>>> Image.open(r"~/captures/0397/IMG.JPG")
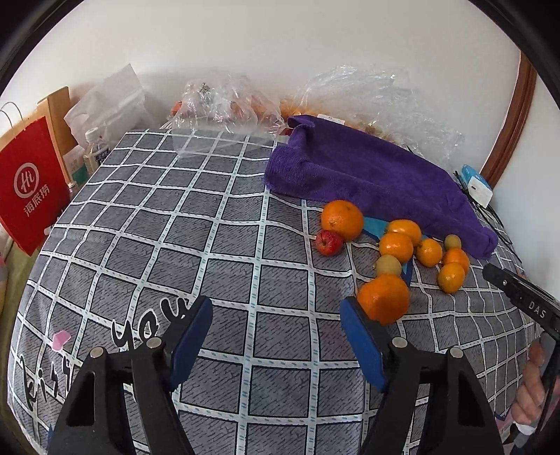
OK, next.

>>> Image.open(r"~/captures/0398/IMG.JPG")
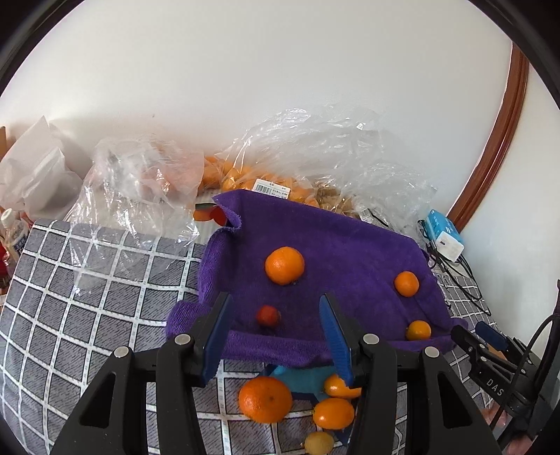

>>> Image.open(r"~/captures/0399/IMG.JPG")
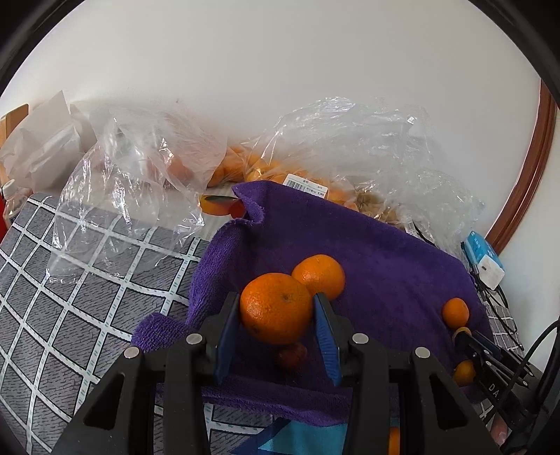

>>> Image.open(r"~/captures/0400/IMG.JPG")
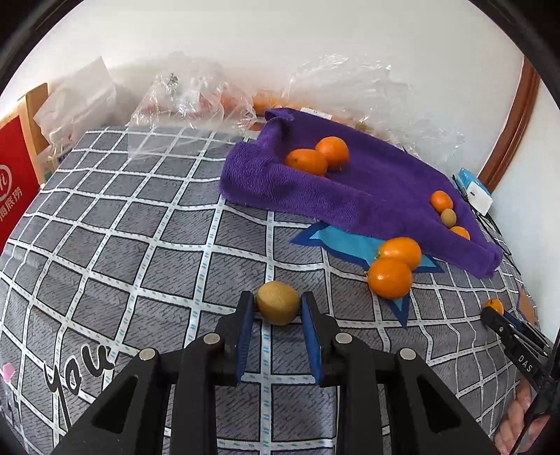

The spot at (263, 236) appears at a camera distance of 162 mm.
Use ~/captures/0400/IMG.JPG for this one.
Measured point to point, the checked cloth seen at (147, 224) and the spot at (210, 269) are 66 mm apart.
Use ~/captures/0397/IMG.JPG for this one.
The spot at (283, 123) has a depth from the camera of 270 mm.
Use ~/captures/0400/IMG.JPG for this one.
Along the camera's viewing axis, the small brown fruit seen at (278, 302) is 109 mm out.
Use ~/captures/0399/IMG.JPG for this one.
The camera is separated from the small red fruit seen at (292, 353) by 118 mm.
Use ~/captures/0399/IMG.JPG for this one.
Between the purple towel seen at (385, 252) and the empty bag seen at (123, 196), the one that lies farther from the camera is the purple towel.
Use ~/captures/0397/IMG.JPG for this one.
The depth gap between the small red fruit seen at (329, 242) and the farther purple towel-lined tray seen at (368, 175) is 117 mm.
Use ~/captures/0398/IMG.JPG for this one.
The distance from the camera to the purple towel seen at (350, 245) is 325 mm.
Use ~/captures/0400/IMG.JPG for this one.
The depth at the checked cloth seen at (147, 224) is 143 mm.
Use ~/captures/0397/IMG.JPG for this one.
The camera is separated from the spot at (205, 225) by 184 mm.
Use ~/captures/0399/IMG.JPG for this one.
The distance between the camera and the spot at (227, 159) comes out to 279 mm.
